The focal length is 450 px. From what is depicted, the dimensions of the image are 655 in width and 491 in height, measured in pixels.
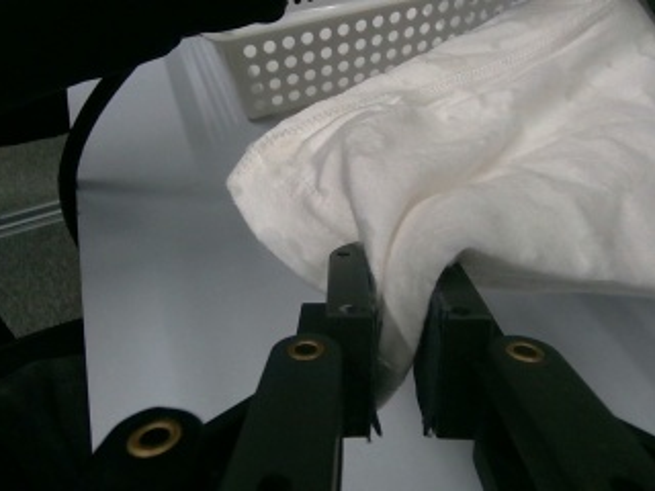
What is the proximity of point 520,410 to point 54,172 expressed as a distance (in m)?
1.446

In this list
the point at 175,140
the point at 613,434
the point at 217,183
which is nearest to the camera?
the point at 613,434

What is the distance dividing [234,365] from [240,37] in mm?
211

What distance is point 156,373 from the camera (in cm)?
23.7

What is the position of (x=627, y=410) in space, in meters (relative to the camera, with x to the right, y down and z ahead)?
(0.145, 0.079, 0.208)

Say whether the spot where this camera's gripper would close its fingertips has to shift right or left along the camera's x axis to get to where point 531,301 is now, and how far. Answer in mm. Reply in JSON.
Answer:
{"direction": "right", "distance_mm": 102}

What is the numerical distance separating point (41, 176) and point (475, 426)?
1445mm

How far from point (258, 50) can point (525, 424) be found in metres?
0.309

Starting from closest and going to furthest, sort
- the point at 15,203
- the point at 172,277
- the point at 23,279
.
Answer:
1. the point at 172,277
2. the point at 23,279
3. the point at 15,203

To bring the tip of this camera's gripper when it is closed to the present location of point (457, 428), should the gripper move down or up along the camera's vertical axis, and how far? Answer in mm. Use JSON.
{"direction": "down", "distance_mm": 25}

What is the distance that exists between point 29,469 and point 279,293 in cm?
22.6

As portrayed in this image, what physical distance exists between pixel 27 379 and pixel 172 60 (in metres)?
0.299

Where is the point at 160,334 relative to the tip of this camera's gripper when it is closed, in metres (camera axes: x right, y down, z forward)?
(-0.105, 0.043, 0.138)

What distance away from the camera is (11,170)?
1272 mm

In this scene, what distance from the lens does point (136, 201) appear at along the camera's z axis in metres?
0.312

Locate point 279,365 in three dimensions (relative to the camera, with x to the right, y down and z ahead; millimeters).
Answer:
(-7, 17, 65)

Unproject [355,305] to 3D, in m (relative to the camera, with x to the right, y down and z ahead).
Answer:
(0.005, 0.010, 0.076)

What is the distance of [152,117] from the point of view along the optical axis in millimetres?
367

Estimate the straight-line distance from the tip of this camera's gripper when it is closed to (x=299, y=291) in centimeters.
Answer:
15.1

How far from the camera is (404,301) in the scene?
0.082 metres

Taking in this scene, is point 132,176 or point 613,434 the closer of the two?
point 613,434

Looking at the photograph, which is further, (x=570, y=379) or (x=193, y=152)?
(x=193, y=152)

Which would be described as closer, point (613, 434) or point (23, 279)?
point (613, 434)

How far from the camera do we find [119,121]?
36.6 cm

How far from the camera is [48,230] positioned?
1138 millimetres

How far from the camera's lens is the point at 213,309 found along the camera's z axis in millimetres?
257

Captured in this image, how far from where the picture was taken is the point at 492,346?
0.069m
